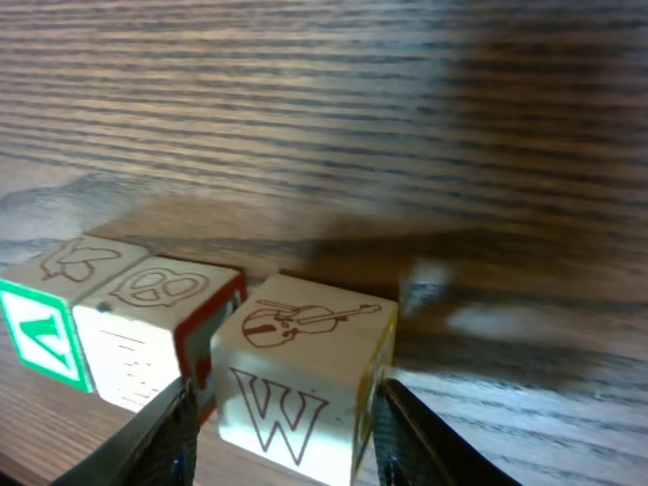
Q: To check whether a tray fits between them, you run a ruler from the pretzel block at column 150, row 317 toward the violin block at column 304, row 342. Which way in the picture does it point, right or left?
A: right
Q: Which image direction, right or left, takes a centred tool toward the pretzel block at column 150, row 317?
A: left
